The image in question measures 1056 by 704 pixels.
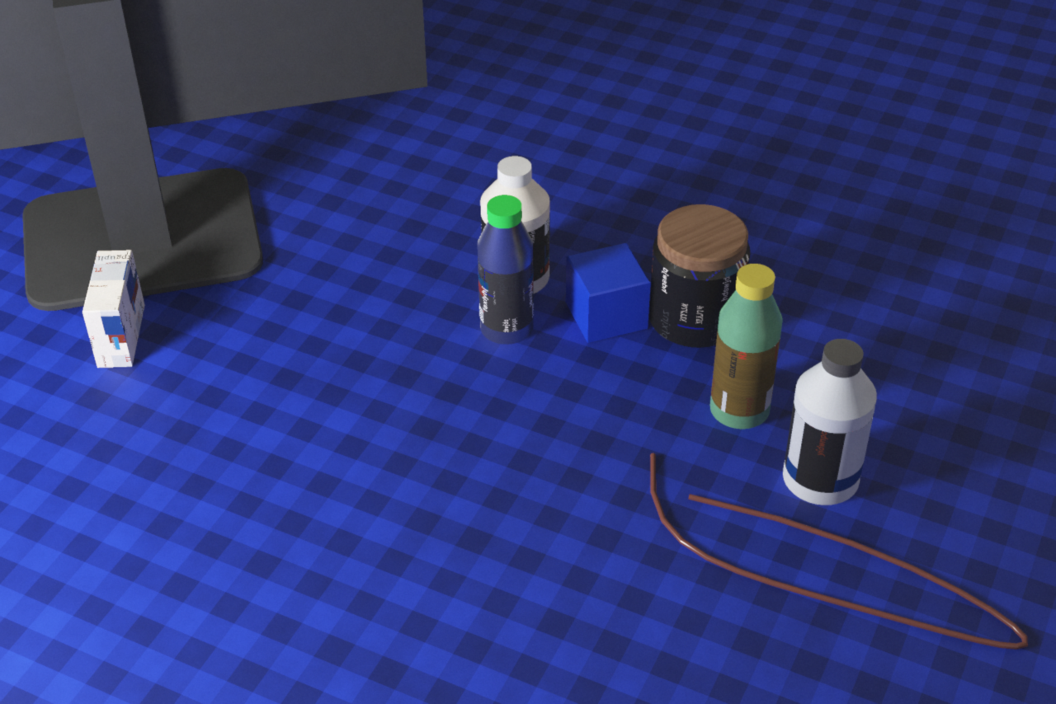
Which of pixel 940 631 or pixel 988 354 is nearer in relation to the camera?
pixel 940 631

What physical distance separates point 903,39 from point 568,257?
59.2cm

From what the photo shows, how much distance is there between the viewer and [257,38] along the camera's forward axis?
142.1cm

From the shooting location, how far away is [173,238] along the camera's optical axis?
1.529 meters

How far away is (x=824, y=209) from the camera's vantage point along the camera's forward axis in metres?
1.571

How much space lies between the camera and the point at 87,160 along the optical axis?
1.637 m

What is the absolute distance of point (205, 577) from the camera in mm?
1244

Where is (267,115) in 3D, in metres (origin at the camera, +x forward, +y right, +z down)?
(1.692, -0.276, -0.251)

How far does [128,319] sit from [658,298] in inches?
18.44

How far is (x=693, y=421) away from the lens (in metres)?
1.363

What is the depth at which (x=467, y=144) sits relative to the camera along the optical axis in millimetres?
1653

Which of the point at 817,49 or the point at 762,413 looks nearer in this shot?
the point at 762,413

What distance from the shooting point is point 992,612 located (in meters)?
1.211

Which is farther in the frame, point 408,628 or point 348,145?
point 348,145

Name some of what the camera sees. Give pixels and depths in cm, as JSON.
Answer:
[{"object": "box", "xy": [114, 308], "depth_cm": 137.1}, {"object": "monitor", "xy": [168, 80], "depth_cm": 142.8}]

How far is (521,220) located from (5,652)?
1.847ft

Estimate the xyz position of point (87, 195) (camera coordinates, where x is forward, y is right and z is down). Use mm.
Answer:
(1578, -436, -155)

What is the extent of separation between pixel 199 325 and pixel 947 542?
68.4 cm
